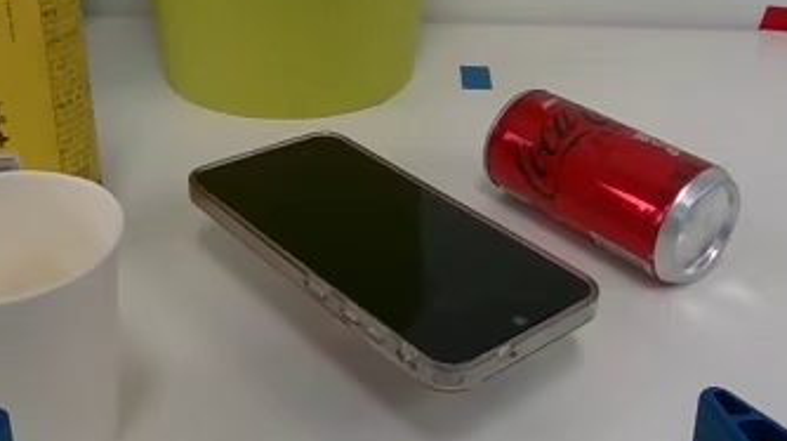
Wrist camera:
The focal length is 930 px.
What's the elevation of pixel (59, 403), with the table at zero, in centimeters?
4.0 centimeters
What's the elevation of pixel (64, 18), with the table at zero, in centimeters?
10.6 centimeters
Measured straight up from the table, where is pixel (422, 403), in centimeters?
0.0 centimeters
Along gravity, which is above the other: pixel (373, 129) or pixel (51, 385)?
Pixel (51, 385)
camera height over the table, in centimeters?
22.6 centimeters
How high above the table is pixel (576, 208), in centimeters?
2.3 centimeters
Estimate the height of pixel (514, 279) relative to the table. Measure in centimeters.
3.8 centimeters
